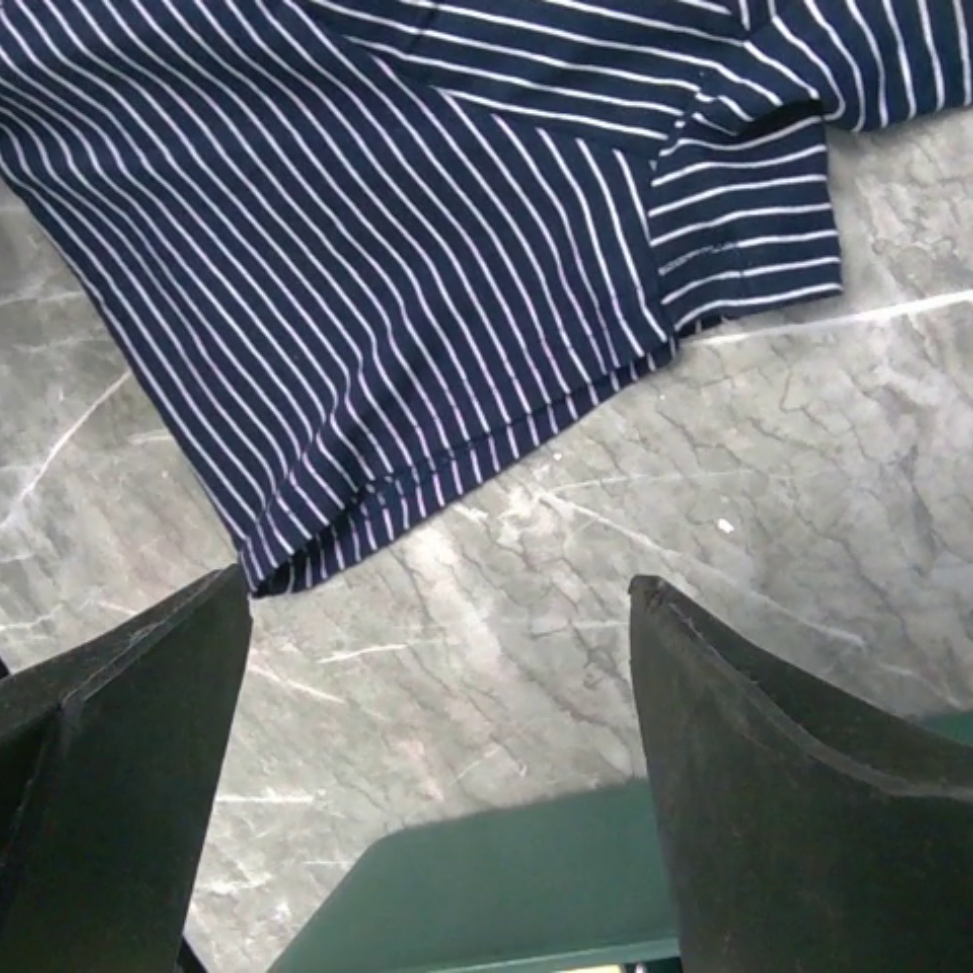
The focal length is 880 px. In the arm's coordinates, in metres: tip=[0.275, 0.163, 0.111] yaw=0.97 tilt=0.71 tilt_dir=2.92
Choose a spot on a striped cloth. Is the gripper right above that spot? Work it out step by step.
Striped cloth: at (404, 211)
Spot straight below the gripper: (558, 475)
Offset right in the image ≈ -0.043 m
Offset up in the image ≈ 0.070 m
Image right, in the arm's axes = (cos(yaw), sin(yaw)) = (cos(0.97), sin(0.97)) = (0.565, 0.825)
Image up, in the arm's axes = (-sin(yaw), cos(yaw)) = (-0.825, 0.565)
Move = offset right · image right + offset up · image up = -0.043 · (0.565, 0.825) + 0.070 · (-0.825, 0.565) = (-0.082, 0.004) m
Target = tip + move = (0.275, 0.163) + (-0.082, 0.004) = (0.193, 0.167) m
Distance to move = √((-0.082)² + 0.004²) = 0.082 m
Lined up (within 0.02 m)? 0.082 ≥ 0.02, so no
